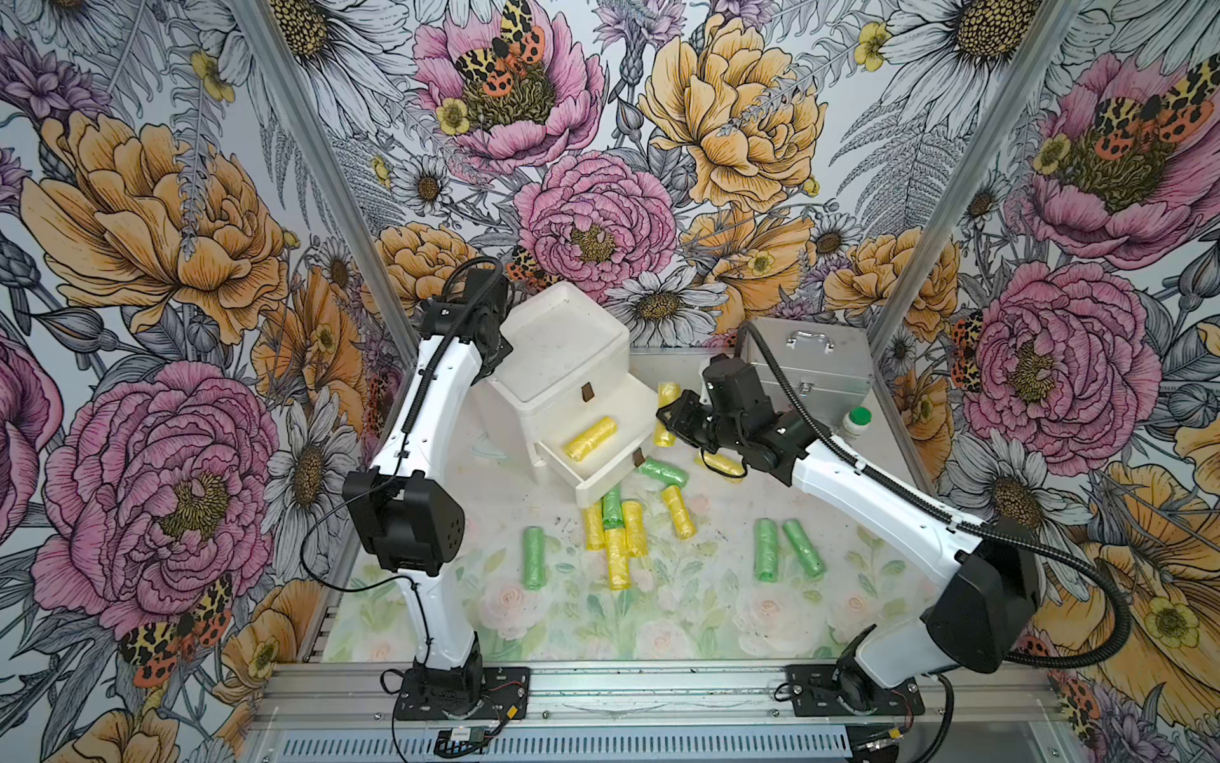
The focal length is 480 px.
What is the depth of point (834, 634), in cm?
81.5
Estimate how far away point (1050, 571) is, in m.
0.765
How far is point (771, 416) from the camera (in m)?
0.625
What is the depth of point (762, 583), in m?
0.866
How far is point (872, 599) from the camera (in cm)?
85.3
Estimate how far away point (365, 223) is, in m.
0.998
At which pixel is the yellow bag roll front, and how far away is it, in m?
(618, 538), 0.897 m
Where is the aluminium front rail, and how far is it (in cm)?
(549, 712), 74.5 cm
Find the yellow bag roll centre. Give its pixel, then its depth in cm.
(635, 515), 92.8 cm
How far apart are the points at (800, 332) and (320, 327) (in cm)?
96.5
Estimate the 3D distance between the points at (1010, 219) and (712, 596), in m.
0.839
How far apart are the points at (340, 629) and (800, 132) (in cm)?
118.9
